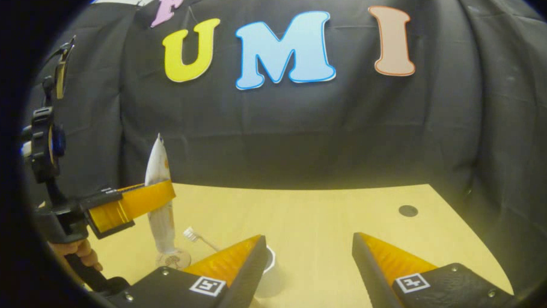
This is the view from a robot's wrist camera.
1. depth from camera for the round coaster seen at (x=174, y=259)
344 millimeters.
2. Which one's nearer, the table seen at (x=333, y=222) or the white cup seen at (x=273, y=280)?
The white cup.
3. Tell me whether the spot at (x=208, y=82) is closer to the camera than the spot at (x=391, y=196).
No.
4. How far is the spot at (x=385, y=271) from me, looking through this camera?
74 millimeters.
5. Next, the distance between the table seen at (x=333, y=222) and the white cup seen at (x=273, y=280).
222 millimeters.
